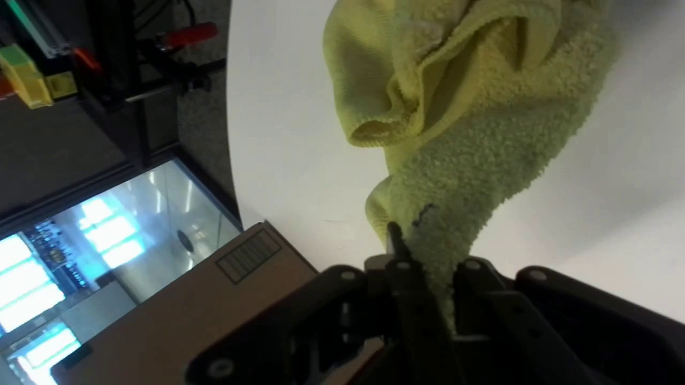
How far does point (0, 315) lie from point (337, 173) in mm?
3484

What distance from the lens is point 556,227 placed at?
250mm

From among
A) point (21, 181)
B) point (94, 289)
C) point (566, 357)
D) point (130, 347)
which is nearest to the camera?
point (566, 357)

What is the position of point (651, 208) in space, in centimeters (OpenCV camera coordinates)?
(16.3, 0.7, 20.9)

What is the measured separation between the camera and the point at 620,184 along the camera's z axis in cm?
21.2

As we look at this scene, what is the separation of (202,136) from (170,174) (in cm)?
47.3

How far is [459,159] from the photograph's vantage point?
0.144 meters

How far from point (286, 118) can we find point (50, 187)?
1.778m

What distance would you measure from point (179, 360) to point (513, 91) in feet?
1.327

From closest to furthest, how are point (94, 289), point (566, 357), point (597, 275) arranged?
point (566, 357) → point (597, 275) → point (94, 289)

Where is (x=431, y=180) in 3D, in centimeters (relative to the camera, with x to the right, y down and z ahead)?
(3.2, -0.5, 14.5)

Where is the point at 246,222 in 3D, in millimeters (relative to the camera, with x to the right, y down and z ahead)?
(-137, 39, 555)

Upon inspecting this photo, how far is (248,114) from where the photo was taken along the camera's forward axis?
1.341ft

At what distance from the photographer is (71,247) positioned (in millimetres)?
2731

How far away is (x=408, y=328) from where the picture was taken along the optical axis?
0.090 metres

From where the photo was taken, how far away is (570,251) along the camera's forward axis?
0.828 feet

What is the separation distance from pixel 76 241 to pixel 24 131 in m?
1.591

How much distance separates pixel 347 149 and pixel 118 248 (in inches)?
127.60

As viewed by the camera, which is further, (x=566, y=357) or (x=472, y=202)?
(x=472, y=202)

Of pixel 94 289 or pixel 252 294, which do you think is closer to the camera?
pixel 252 294

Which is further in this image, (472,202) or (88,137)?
(88,137)

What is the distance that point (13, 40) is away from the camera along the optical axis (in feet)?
1.824

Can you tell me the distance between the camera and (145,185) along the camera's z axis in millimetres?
2563
